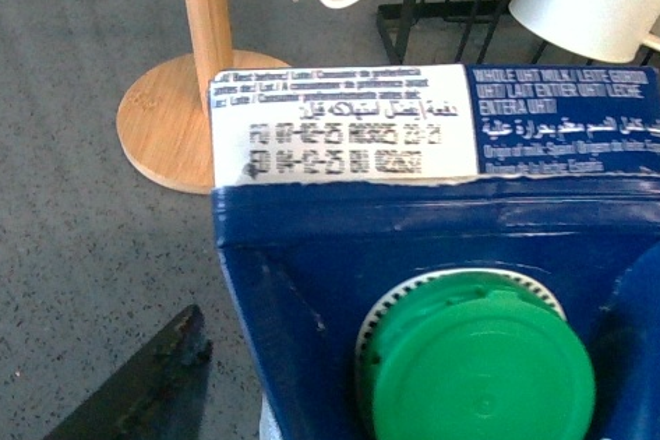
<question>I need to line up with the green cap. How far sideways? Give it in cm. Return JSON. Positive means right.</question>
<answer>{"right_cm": 0.9}</answer>
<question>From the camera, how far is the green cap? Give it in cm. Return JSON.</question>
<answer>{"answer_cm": 7.0}</answer>
